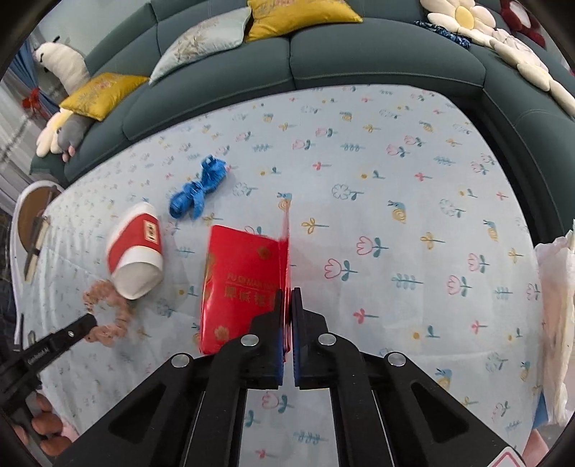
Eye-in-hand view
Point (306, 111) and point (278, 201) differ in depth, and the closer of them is point (278, 201).
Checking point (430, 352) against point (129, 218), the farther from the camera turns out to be point (129, 218).
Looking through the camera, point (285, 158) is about 21.6 cm away.
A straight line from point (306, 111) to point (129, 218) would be 24.1 cm long.
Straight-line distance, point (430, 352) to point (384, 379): 9.4 cm.
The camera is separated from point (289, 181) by 20.2 cm.
